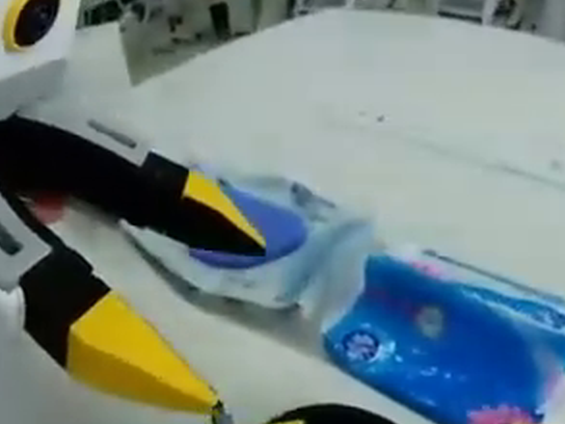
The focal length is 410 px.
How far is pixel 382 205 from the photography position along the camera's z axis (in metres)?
0.323

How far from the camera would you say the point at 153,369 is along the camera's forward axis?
4.13 inches

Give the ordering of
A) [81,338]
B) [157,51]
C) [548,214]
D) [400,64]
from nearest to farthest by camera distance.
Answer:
[81,338]
[548,214]
[400,64]
[157,51]

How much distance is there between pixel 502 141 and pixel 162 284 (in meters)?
0.351

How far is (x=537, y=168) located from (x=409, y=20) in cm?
67.8

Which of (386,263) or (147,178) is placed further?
(386,263)

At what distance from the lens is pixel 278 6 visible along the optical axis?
3.340 m

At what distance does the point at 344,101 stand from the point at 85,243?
34.3cm

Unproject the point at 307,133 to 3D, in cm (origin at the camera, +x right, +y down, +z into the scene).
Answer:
(2.6, -8.5, 44.3)

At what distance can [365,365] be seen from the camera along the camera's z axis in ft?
0.686

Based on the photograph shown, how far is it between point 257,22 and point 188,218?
398.8cm

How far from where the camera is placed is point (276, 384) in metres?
0.218

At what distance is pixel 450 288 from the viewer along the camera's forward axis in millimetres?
204

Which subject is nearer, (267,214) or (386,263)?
(386,263)

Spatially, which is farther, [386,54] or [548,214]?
[386,54]

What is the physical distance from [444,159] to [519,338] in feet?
0.732

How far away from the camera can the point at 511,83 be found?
1.630 feet

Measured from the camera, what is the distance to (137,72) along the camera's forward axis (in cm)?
377.4

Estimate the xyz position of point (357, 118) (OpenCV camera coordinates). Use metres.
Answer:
(0.083, -0.108, 0.456)

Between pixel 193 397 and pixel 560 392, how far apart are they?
191mm

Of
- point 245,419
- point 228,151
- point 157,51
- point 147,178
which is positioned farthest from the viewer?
point 157,51

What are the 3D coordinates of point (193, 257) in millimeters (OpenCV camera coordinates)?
(-68, 32, 301)

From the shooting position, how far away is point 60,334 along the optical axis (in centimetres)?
9.9
